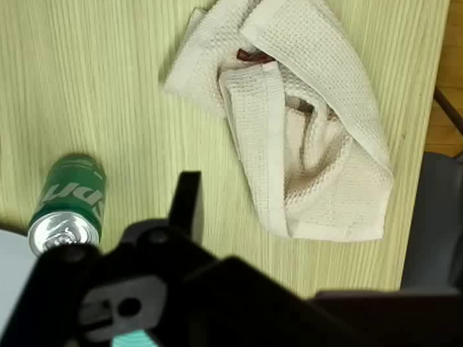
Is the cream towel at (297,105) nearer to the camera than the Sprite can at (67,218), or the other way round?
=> The Sprite can
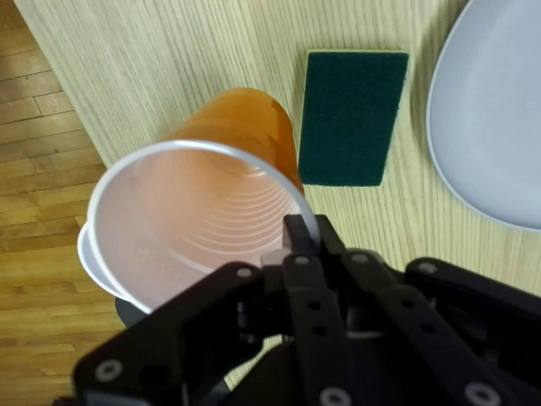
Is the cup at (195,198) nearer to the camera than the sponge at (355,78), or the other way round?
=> The cup
